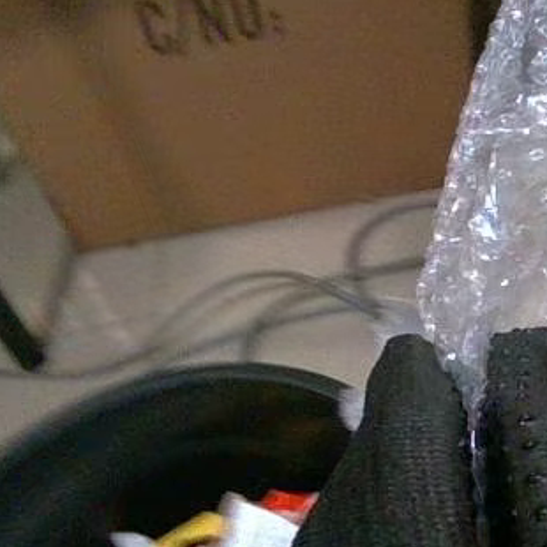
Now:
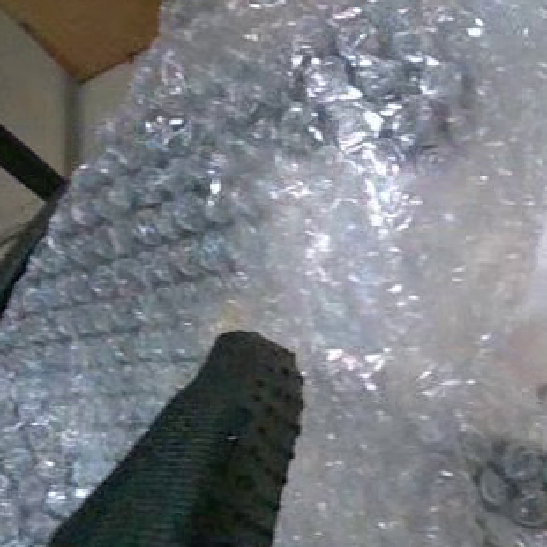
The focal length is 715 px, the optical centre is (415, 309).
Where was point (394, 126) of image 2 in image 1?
hidden
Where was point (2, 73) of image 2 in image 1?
[10, 222]
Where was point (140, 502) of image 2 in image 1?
on the gripper
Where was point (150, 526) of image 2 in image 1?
on the gripper
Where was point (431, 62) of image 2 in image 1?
hidden
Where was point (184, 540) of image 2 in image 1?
on the gripper
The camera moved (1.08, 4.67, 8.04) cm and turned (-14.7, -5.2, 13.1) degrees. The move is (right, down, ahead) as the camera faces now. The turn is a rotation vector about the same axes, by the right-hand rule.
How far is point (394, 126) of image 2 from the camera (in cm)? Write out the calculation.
Match in image 1: hidden, so can't triangulate
Depth ≈ 15.0 cm
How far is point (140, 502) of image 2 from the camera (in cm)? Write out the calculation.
Match in image 1: it moves with the camera, so can't triangulate
Depth ≈ 6.7 cm
